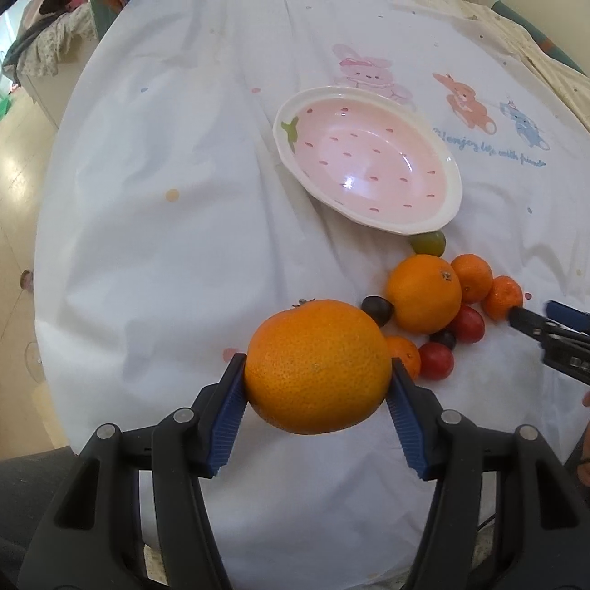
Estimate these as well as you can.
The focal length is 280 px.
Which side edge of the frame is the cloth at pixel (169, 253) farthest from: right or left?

right

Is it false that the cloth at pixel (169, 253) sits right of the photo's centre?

yes

